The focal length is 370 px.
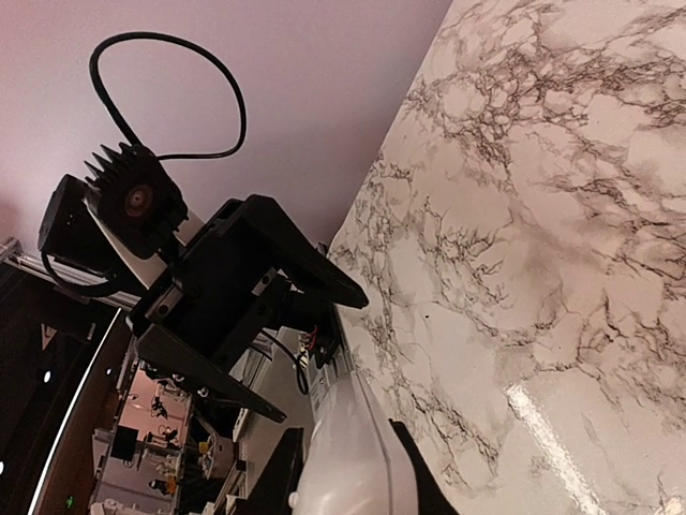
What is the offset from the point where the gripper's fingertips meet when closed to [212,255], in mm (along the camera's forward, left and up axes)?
(97, 68, 51)

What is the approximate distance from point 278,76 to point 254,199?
1.741 feet

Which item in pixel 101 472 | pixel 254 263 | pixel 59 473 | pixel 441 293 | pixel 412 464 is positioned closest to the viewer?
pixel 412 464

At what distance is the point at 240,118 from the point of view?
0.654 meters

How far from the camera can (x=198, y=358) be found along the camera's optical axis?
0.159 m

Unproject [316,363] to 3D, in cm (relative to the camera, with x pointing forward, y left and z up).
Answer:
(56.0, 2.8, -16.8)

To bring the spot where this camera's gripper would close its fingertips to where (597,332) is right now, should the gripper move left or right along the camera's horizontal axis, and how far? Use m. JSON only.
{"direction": "right", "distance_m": 0.157}

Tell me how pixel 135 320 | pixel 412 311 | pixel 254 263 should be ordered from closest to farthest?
1. pixel 135 320
2. pixel 254 263
3. pixel 412 311

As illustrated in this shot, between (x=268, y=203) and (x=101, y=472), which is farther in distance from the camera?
(x=101, y=472)

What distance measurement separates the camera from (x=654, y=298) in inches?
5.95

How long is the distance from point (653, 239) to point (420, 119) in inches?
16.28

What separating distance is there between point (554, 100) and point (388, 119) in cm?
44.9

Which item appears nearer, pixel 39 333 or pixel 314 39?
pixel 314 39

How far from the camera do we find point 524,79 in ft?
1.027

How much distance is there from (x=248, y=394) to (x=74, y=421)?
498.8 centimetres

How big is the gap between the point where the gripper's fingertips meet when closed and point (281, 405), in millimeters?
641

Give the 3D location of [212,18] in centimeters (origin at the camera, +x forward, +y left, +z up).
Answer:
(56.4, 22.6, 43.7)

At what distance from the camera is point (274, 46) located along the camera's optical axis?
1.993ft

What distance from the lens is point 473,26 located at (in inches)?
17.51

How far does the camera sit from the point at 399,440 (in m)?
0.076

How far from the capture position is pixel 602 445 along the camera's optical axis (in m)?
0.149

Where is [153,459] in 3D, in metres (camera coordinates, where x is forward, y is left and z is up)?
(2.583, 1.556, -1.759)

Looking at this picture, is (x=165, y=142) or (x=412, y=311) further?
(x=165, y=142)

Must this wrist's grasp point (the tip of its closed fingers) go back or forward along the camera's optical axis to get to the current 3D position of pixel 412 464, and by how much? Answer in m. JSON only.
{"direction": "back", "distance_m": 0.023}

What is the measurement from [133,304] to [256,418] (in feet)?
1.299

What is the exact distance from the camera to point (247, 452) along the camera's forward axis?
784mm

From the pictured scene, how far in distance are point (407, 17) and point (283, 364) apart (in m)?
0.747
